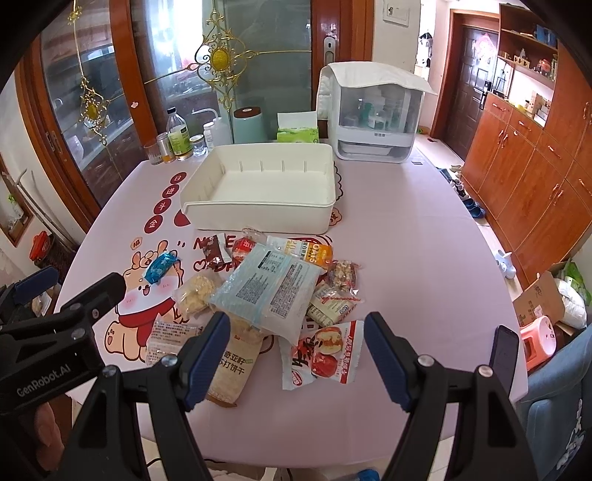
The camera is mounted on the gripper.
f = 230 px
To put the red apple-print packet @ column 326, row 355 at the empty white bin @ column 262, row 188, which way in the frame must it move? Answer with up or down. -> up
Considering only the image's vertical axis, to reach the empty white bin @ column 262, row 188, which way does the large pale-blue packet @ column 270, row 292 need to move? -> up
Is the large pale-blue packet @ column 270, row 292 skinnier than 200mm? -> yep
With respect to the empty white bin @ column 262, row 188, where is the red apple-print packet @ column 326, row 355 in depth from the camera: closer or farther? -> closer
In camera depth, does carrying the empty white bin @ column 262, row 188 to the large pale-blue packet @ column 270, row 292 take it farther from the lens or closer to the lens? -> closer
